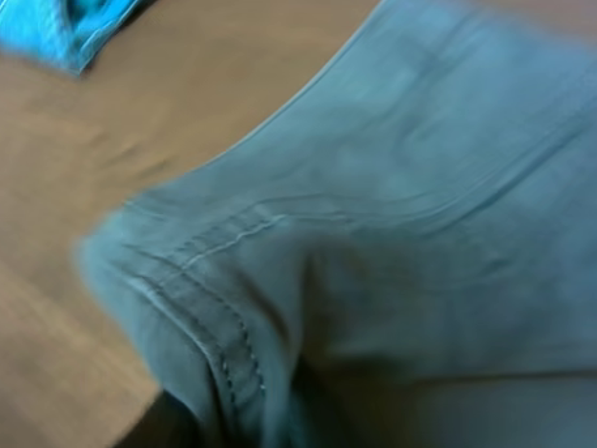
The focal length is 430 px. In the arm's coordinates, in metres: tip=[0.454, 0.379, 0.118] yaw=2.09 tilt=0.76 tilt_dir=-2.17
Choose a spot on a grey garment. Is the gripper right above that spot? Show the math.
Grey garment: pixel (379, 289)
Where the gripper would land: (339, 346)
Error right in the picture ≈ 0.020 m
Error up in the picture ≈ 0.027 m
Picture right, in the arm's axes = (cos(yaw), sin(yaw)) = (cos(2.09), sin(2.09)) = (-0.496, 0.868)
Picture up, in the arm's axes = (-sin(yaw), cos(yaw)) = (-0.868, -0.496)
Move = error right × picture right + error up × picture up = 0.020 × (-0.496, 0.868) + 0.027 × (-0.868, -0.496) = (-0.033, 0.004) m
Target = tip + move = (0.454, 0.379) + (-0.033, 0.004) = (0.421, 0.383) m
Length of the move = √((-0.033)² + 0.004²) = 0.033 m
Lined up (within 0.02 m)? 0.033 ≥ 0.02, so no
